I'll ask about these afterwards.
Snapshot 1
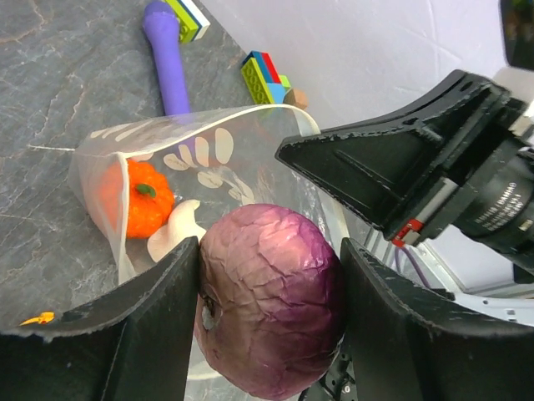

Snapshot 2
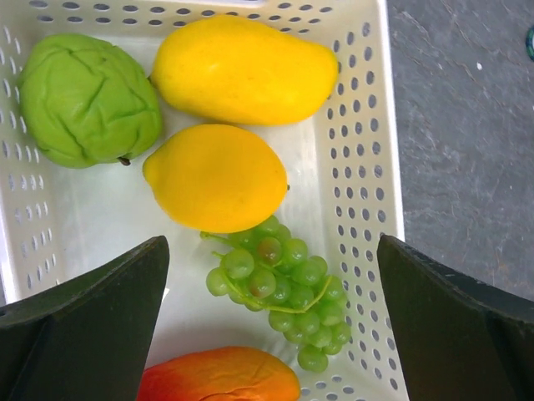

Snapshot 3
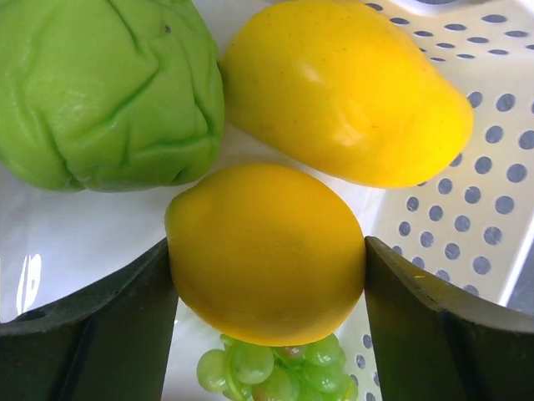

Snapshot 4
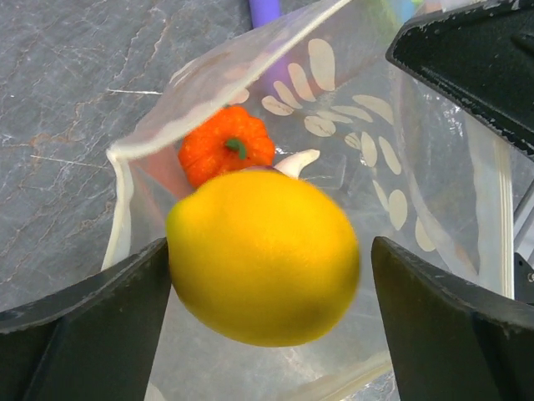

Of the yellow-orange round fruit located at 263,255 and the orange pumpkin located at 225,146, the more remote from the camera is the orange pumpkin.
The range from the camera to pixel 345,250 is 135 mm.
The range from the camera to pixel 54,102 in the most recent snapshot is 325 mm.
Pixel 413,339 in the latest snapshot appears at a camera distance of 104 mm.
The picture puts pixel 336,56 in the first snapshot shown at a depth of 612 mm.
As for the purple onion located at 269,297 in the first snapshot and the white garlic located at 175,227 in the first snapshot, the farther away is the white garlic.
